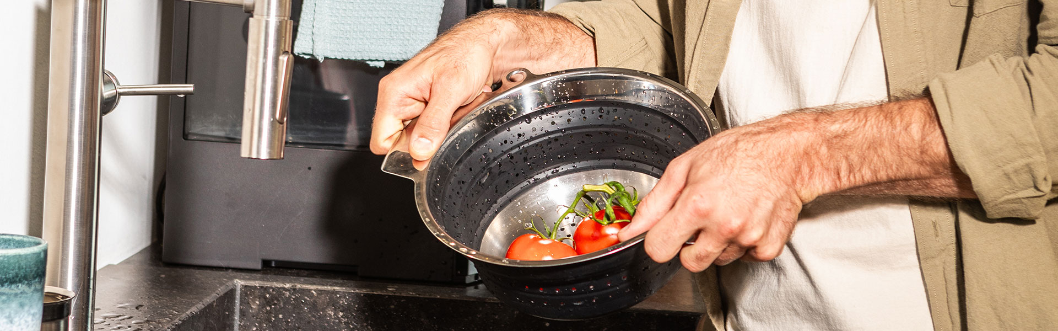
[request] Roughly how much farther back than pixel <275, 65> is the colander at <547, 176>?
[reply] about 0.258 metres
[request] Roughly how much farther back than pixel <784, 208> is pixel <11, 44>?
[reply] about 0.123 metres
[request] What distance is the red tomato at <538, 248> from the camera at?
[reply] about 0.772 metres
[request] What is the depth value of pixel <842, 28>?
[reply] about 0.783 metres
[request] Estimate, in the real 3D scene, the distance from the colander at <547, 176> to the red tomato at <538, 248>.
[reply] about 0.089 metres
